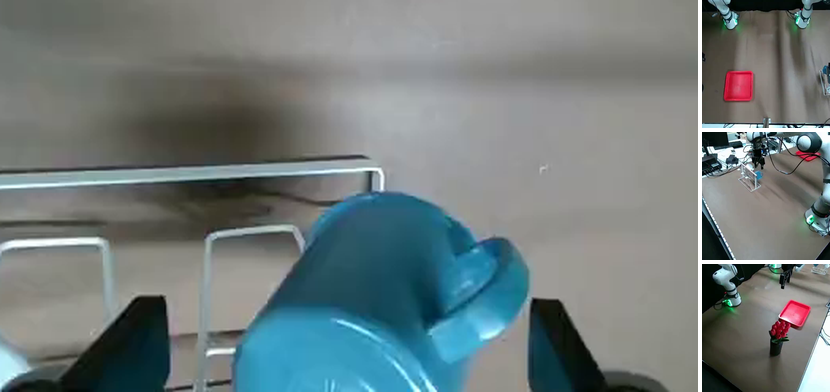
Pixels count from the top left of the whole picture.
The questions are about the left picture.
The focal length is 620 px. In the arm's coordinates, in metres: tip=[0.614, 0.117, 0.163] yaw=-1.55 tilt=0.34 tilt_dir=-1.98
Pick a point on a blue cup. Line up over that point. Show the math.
Blue cup: pixel (368, 356)
Spot straight below the gripper: (340, 282)
Gap right in the image ≈ 0.005 m
Gap up in the image ≈ -0.015 m
Image right, in the arm's axes = (cos(yaw), sin(yaw)) = (cos(-1.55), sin(-1.55)) = (0.021, -1.000)
Image up, in the arm's axes = (-sin(yaw), cos(yaw)) = (1.000, 0.021)
Move = gap right × image right + gap up × image up = 0.005 × (0.021, -1.000) + (-0.015) × (1.000, 0.021) = (-0.015, -0.005) m
New position = tip + move = (0.614, 0.117) + (-0.015, -0.005) = (0.599, 0.112) m
Distance to move = √((-0.015)² + (-0.005)²) = 0.016 m
Lined up already (within 0.02 m)? 0.016 < 0.02, so yes
